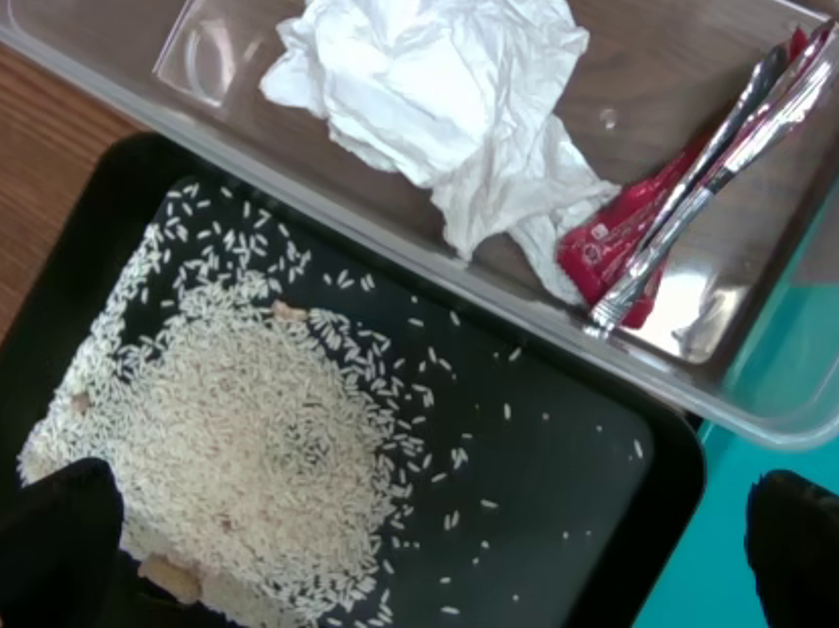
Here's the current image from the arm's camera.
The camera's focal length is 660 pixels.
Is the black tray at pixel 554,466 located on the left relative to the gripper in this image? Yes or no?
no

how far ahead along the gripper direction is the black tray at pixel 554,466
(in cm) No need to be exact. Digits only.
14

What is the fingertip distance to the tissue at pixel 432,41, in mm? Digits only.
214

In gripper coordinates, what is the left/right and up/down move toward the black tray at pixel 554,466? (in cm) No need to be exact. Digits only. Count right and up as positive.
[5, -13]

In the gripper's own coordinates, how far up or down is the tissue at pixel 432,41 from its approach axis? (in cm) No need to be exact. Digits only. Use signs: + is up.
4

